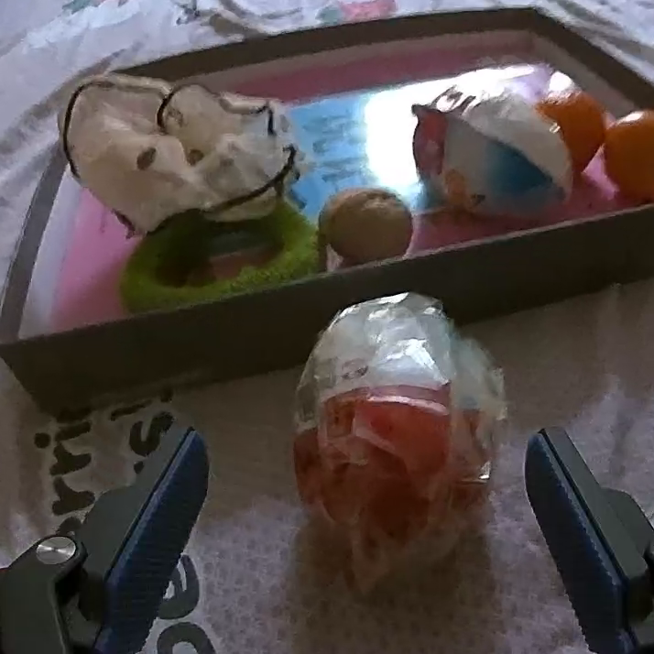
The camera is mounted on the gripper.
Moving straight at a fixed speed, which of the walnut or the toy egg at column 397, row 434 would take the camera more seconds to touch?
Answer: the walnut
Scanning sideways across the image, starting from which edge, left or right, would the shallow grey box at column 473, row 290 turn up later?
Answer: left
